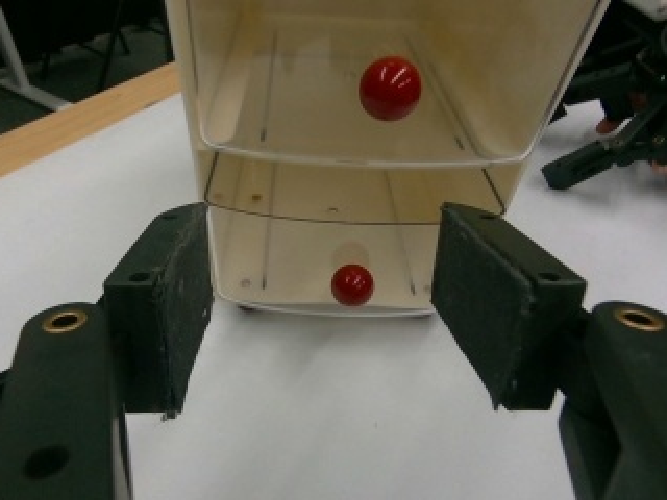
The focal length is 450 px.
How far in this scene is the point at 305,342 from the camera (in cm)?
22.9

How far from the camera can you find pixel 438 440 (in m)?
0.20

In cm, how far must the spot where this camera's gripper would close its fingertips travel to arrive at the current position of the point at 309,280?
11.3

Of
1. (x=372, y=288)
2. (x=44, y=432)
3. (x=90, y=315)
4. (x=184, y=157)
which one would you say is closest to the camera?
(x=44, y=432)

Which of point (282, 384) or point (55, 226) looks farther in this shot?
point (55, 226)

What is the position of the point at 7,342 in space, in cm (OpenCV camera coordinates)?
(-16.3, 4.6, 21.1)

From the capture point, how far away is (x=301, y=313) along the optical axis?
22.6 cm

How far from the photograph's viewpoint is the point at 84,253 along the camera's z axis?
260 millimetres

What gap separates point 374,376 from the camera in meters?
0.22

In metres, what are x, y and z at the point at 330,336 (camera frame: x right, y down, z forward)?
(-0.002, 0.045, 0.234)

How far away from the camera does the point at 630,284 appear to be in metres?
0.29

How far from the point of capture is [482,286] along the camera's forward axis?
0.09 metres

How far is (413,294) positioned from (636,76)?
10.08 inches

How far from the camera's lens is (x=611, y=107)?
15.07 inches

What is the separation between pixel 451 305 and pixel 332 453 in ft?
0.38

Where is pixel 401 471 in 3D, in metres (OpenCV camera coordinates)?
(0.027, 0.091, 0.188)

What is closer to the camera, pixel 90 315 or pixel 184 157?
pixel 90 315

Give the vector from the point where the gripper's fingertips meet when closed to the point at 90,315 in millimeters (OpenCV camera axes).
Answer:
(-39, 9, -42)

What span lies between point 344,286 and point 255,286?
6.0 cm

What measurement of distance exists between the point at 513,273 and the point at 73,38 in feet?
8.19

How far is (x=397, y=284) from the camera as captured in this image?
229 millimetres

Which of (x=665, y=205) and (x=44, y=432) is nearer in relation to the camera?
(x=44, y=432)

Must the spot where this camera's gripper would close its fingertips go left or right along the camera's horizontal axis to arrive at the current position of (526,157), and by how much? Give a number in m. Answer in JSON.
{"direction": "right", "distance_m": 0.070}

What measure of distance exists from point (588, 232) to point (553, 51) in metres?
0.20

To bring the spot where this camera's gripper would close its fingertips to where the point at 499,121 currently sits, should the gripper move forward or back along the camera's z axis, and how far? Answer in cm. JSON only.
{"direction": "forward", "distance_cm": 6.1}

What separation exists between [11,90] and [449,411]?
2.16 meters

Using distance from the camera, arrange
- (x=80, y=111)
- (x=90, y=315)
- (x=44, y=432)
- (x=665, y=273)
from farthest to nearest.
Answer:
1. (x=80, y=111)
2. (x=665, y=273)
3. (x=90, y=315)
4. (x=44, y=432)
